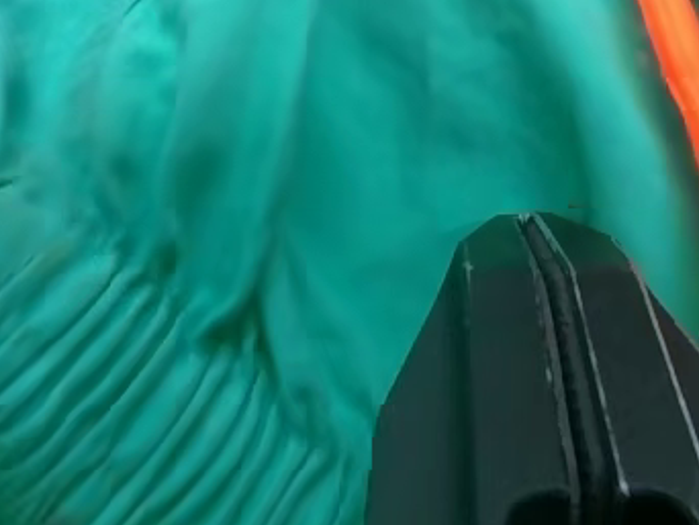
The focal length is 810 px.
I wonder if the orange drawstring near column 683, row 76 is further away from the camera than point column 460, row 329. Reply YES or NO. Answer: YES
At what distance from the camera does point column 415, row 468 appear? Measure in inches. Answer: 2.4
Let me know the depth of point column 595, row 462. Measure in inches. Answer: 2.3
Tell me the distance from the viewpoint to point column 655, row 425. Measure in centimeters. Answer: 6.1
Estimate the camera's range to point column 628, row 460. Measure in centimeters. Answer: 5.9
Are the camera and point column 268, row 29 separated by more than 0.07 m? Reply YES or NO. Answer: YES
